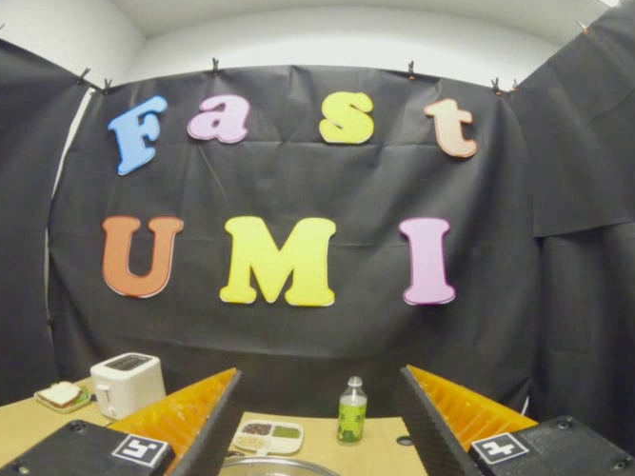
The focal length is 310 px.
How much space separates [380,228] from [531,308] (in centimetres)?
63.4

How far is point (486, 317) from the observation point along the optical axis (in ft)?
2.859

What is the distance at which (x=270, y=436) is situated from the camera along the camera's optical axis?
1.917 feet

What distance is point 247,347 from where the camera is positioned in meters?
0.861

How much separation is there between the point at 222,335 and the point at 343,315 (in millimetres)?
382

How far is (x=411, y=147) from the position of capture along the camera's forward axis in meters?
1.063

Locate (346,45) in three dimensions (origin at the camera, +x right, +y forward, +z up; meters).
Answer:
(0.159, 1.372, 1.215)

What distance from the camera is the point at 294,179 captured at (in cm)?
103.4

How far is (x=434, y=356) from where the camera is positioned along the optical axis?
2.797 ft

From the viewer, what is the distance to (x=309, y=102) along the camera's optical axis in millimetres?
1121

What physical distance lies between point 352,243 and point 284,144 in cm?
48.2

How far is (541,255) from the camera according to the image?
35.49 inches

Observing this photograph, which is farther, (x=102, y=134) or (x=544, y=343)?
(x=102, y=134)

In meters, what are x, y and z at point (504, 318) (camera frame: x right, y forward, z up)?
(0.626, 0.852, -0.294)

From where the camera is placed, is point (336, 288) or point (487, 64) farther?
point (487, 64)

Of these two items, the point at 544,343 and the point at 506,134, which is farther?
the point at 506,134

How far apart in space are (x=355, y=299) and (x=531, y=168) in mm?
912
